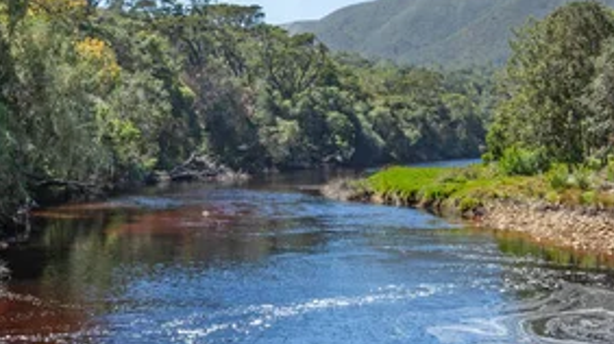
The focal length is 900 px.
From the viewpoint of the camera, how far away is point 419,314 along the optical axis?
24933 mm

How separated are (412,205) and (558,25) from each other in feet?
49.8

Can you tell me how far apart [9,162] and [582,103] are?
130 ft

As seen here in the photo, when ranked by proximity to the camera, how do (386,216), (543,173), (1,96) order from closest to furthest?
(1,96), (386,216), (543,173)

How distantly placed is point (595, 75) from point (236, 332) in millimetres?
44198

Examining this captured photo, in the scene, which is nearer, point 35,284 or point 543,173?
point 35,284

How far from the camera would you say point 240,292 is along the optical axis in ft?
89.4

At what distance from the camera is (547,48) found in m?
61.9

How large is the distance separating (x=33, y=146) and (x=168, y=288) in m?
10.1

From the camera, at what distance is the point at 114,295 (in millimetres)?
26008

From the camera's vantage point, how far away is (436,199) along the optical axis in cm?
5982

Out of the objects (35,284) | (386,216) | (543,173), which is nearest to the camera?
(35,284)

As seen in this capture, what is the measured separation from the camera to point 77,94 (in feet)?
127

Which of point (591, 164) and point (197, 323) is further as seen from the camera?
point (591, 164)

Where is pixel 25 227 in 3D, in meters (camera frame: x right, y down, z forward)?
(-13.46, 2.66, 41.55)

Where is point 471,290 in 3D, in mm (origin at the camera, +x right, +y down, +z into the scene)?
(5041, 3696, 28632)

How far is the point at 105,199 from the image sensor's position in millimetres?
61782

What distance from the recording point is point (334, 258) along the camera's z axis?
35.2 metres

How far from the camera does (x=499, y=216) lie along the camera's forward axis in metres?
50.2

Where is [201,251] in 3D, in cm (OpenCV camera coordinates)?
(-431, 324, 3621)

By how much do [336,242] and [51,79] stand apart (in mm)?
14269

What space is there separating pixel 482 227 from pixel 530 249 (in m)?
8.73

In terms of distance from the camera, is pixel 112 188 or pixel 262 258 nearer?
pixel 262 258
